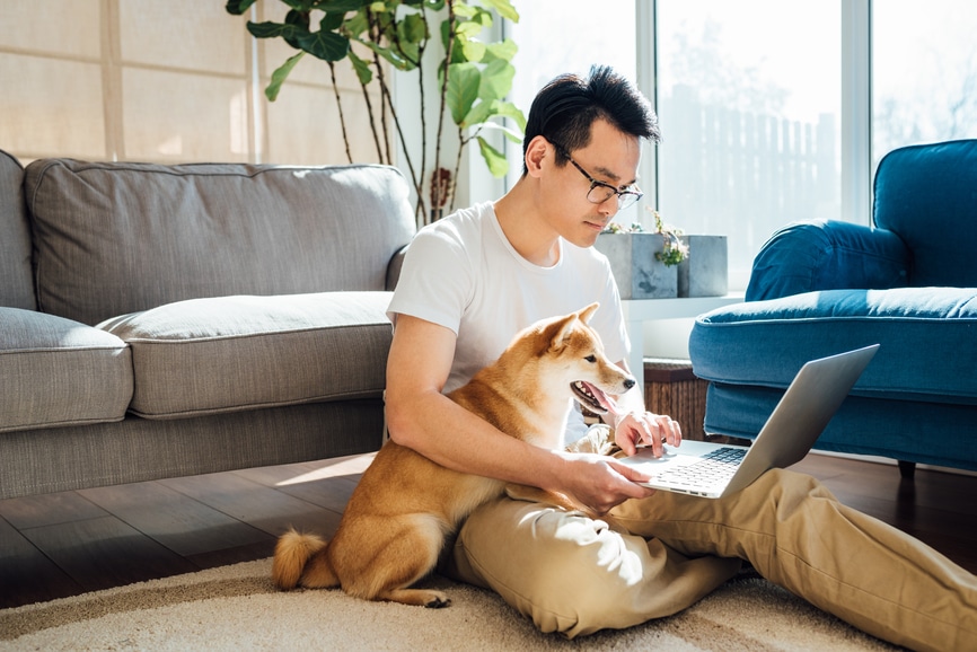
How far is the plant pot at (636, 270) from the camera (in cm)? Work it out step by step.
Opposite edges: (597, 237), (676, 296)
Real size ≈ 32.2 cm
Size in pixels = √((676 − 597)² + (296 − 237)²) = 99 px
Focal length ≈ 850 px
Depth = focal length × real size / size in pixels = 850 × 32.2 / 99 = 276.5 cm
